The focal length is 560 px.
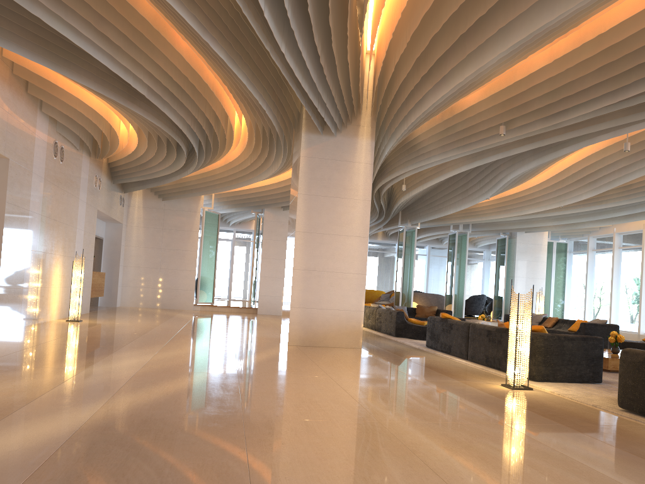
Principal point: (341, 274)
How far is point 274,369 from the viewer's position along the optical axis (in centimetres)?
637

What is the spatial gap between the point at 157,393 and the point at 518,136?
6.79 meters

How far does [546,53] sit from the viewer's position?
6970 millimetres

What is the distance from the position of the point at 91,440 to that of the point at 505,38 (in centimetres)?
522

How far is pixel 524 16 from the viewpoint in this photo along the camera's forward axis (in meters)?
5.42

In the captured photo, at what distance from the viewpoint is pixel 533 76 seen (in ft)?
24.4

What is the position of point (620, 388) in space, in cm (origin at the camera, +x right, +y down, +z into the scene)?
(256, 105, 513)

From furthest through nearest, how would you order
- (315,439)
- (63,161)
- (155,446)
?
(63,161) > (315,439) > (155,446)

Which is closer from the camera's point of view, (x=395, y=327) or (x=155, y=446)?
(x=155, y=446)

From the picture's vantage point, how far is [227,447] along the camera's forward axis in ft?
10.5

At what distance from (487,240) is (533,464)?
22.6m

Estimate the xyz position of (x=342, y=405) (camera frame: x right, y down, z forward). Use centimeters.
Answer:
(1, 108, 461)

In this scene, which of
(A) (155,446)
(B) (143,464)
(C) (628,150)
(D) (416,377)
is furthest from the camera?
(C) (628,150)

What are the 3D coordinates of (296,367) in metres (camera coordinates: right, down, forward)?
(-0.54, 1.11, 6.69)

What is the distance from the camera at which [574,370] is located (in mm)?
6707

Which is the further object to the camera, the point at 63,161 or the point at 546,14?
the point at 63,161

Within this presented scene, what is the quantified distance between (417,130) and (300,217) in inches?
116

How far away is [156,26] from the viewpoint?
6.67 m

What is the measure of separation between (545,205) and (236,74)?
35.5 feet

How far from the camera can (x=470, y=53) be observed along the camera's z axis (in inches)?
252

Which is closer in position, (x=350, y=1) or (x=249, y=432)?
(x=249, y=432)

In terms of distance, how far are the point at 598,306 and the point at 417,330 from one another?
1093cm

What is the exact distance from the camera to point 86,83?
7.60m
